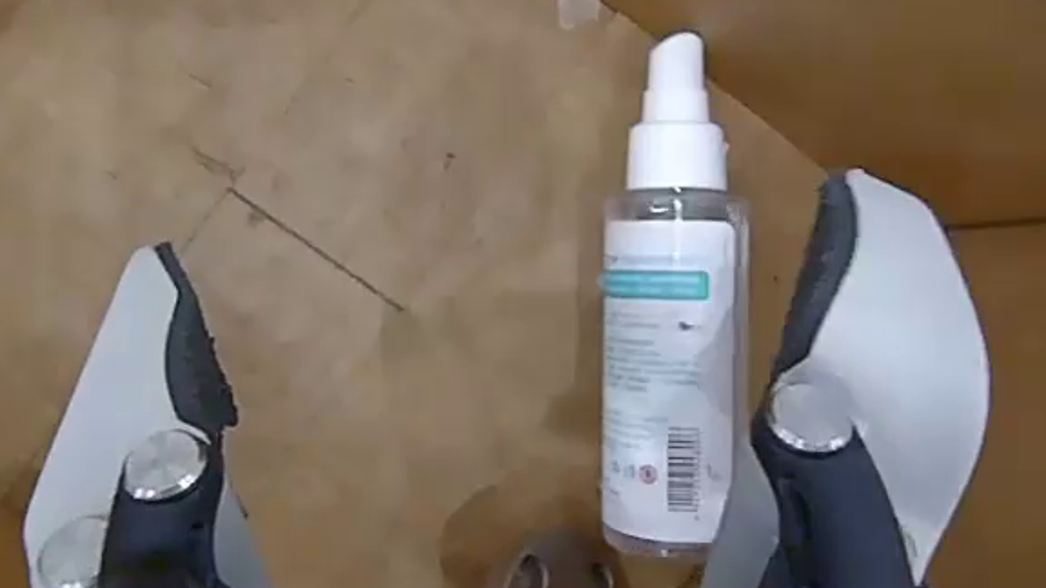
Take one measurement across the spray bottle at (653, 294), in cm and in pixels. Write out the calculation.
Physical size ≈ 3.8 cm
Edge pixels: (601, 294), (747, 296)
Size in the image = √((747 − 601)² + (296 − 294)²) = 146 px
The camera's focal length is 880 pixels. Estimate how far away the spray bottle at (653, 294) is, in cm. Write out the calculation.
Depth = focal length × physical size ÷ size in the image = 880 × 3.8 ÷ 146 = 22.9 cm
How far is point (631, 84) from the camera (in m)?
0.263
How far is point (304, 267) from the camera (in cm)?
25.2
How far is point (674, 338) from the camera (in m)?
0.220
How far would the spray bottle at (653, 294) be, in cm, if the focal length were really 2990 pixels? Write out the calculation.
Depth = focal length × physical size ÷ size in the image = 2990 × 3.8 ÷ 146 = 77.8 cm
